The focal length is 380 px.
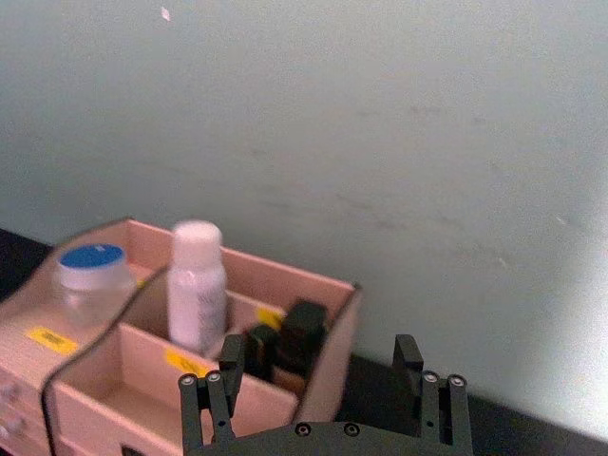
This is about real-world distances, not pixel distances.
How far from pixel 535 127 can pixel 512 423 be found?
0.289 m

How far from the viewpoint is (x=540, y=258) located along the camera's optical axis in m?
0.355

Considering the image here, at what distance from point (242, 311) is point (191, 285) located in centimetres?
6.3

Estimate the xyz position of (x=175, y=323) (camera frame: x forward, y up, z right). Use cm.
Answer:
(28.8, -7.4, -9.8)

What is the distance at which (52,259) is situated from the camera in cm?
35.0

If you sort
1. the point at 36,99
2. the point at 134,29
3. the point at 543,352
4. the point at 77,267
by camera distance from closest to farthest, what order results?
the point at 77,267
the point at 543,352
the point at 134,29
the point at 36,99

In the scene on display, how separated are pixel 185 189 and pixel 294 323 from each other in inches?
12.07

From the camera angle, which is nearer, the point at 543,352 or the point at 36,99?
the point at 543,352

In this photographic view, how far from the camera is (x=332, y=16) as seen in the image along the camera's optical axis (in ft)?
1.186

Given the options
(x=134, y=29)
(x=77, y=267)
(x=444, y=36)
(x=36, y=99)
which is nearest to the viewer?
(x=77, y=267)

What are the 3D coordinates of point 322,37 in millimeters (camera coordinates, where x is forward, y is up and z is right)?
(371, 190, 21)

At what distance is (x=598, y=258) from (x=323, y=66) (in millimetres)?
317

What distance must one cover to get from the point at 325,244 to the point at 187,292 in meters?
0.202

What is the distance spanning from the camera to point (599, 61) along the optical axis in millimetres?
296

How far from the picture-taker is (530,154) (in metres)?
0.334

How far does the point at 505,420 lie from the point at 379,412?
0.425ft

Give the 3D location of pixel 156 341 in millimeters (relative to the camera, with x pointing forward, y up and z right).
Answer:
(285, -87, -111)

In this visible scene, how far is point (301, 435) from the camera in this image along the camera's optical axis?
101 mm

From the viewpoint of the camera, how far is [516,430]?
0.365 meters

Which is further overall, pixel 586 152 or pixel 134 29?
pixel 134 29

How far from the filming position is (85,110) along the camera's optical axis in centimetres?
52.2

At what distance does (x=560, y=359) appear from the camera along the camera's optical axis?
0.375 metres

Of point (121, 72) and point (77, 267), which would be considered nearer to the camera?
point (77, 267)
